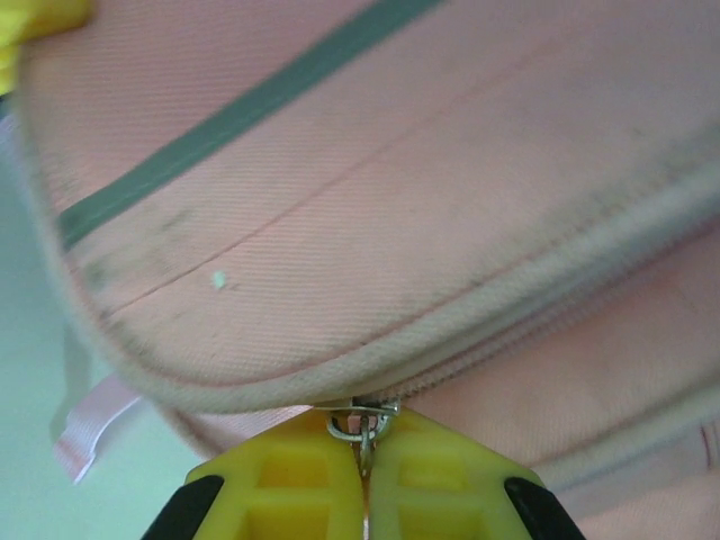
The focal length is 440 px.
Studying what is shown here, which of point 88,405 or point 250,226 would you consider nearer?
point 250,226

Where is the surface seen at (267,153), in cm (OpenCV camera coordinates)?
(-2.1, -2.6, 10.0)

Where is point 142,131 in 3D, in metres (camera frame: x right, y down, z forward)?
(-0.055, -0.035, 0.112)

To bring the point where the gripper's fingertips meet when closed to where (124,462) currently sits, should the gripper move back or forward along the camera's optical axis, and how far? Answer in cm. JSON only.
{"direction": "forward", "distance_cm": 14.8}

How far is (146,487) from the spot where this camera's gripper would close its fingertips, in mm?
203

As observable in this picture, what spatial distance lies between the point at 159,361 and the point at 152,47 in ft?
0.283

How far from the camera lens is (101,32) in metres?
0.124

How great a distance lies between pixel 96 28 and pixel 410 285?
4.63 inches

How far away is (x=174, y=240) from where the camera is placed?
0.324ft

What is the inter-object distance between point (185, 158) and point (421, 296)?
0.066 m

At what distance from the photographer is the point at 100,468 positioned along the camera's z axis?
0.245 metres

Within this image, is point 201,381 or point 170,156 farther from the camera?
point 170,156

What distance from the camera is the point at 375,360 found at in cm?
7.7

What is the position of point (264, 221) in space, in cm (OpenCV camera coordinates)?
(-2.0, -1.1, 9.5)

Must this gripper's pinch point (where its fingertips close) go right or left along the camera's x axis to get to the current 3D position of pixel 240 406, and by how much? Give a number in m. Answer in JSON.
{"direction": "left", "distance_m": 0.023}

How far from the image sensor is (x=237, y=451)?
0.231 ft

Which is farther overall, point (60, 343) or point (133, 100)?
point (60, 343)

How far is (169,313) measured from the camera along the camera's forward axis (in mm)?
93

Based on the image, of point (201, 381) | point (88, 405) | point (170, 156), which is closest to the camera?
point (201, 381)

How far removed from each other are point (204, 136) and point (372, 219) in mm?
49

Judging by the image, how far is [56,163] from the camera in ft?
0.369

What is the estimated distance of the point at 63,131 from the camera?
116 mm

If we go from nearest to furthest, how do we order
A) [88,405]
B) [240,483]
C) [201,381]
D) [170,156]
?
[240,483], [201,381], [170,156], [88,405]

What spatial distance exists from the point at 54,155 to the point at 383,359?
0.101 meters

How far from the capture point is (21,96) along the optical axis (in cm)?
12.2

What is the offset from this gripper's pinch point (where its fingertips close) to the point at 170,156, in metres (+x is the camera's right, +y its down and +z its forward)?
(-0.047, -0.061, 0.013)

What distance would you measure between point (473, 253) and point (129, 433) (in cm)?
23.9
